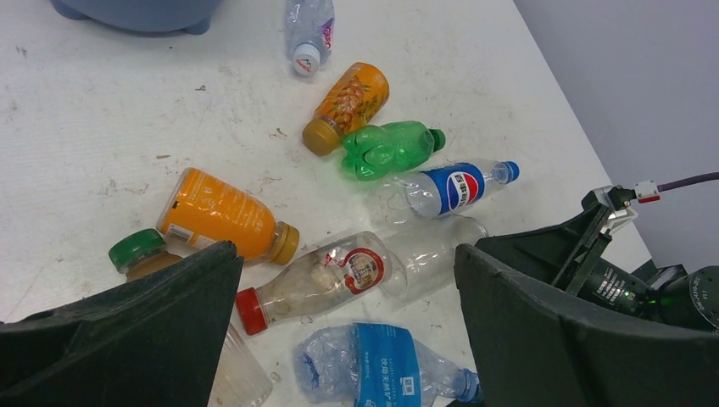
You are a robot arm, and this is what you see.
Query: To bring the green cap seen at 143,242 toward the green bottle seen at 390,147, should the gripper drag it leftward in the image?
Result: no
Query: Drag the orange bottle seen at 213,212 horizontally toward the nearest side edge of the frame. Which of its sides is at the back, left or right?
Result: right
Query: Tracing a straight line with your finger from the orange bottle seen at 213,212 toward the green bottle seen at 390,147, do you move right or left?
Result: right
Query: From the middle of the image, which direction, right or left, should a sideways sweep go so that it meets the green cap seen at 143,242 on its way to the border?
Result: left
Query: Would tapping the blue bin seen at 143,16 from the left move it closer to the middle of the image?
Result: yes
